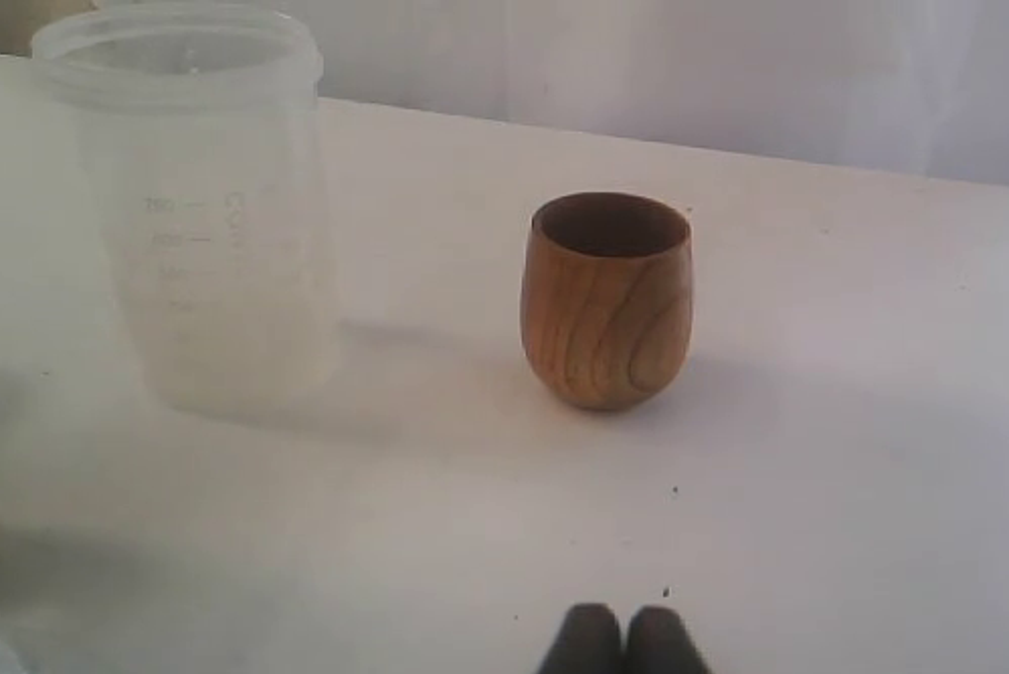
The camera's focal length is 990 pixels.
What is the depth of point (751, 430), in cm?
44.0
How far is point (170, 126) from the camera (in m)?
0.350
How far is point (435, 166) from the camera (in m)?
0.676
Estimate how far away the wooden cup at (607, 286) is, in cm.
43.5
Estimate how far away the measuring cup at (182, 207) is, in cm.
37.2
